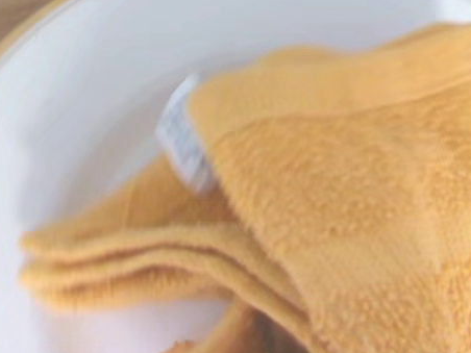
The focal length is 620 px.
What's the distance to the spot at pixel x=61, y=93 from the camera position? I'd say 9 inches.
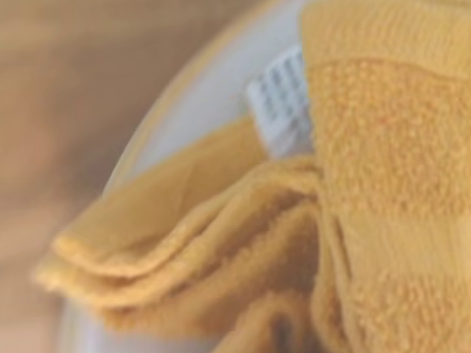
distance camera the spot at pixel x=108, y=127 It's roughly 8 inches from the lens.
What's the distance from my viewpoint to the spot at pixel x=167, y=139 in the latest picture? The spot at pixel x=167, y=139 in the latest picture sits about 7 inches away.
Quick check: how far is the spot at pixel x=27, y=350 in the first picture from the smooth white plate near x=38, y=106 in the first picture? Around 3 inches.
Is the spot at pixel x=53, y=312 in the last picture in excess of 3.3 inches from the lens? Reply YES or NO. YES
